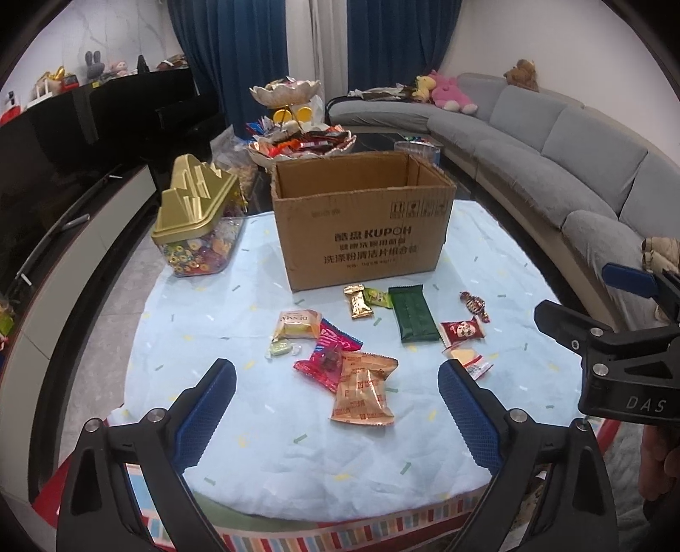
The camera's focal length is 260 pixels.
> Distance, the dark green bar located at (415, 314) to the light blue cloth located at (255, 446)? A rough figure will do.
Around 254 mm
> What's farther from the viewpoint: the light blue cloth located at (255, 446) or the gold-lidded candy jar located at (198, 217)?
The gold-lidded candy jar
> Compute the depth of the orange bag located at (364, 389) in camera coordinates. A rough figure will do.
Around 245 mm
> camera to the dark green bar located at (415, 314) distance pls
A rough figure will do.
Around 335 mm
